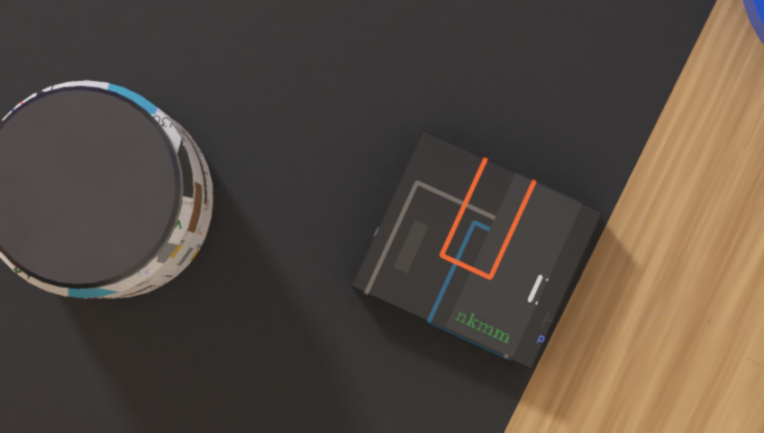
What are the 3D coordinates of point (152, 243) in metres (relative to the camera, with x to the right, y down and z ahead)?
(-0.091, 0.011, 0.961)

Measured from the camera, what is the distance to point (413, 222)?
1.056 meters

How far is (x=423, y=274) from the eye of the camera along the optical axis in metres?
1.055

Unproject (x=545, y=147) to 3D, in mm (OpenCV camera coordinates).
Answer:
(73, -31, 1085)

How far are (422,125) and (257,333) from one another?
11.9 centimetres

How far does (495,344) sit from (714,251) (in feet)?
0.363

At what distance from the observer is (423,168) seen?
1056 millimetres

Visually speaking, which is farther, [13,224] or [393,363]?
[393,363]

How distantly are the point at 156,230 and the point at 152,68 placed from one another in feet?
0.481

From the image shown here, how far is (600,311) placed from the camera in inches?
42.60

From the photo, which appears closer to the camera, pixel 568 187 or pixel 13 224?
pixel 13 224

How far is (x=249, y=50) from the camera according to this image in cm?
108.8

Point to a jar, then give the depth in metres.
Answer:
(99, 192), 0.962 metres

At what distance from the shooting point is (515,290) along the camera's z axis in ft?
3.458

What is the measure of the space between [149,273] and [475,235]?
6.11 inches

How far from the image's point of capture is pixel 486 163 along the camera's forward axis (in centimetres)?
105.6

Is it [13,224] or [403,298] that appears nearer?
[13,224]

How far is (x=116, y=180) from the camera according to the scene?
96.2 centimetres
